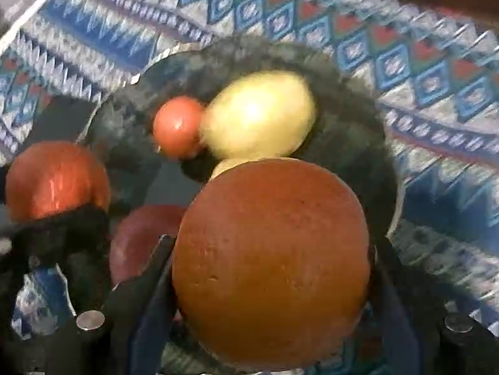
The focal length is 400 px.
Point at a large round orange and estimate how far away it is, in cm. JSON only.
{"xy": [270, 253], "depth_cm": 8.5}
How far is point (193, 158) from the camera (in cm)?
30.6
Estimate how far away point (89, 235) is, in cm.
14.2
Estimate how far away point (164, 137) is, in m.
0.283
